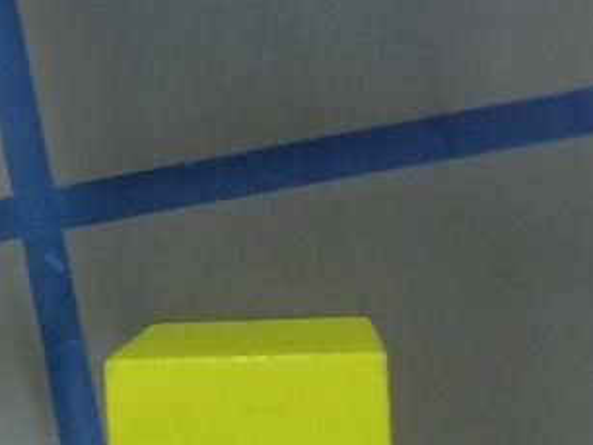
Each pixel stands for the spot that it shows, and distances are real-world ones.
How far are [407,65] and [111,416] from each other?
0.327 feet

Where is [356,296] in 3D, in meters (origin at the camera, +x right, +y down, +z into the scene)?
(0.013, 0.017, 0.202)

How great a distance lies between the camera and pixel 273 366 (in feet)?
0.506

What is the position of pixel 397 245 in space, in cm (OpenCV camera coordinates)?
(2.2, 0.5, 20.2)

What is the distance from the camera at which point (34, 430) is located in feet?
0.666

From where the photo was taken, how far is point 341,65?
201 mm

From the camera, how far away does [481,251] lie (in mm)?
202

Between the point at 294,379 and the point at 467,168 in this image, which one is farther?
the point at 467,168

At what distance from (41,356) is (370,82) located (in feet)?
0.316

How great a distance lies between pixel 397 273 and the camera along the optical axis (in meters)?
0.202

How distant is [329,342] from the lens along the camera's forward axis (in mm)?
167

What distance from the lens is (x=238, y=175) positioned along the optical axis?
20.2cm

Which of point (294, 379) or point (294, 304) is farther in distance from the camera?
point (294, 304)

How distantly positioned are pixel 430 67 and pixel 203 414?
9.3cm

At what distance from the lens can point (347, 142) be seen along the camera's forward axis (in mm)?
201

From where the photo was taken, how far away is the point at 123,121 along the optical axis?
202mm

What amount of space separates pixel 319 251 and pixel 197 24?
5.7 centimetres

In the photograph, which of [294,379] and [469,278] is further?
[469,278]

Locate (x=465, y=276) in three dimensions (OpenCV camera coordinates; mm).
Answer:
(37, 12, 202)

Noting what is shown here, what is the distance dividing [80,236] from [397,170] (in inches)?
2.85

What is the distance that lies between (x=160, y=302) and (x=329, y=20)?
0.237ft
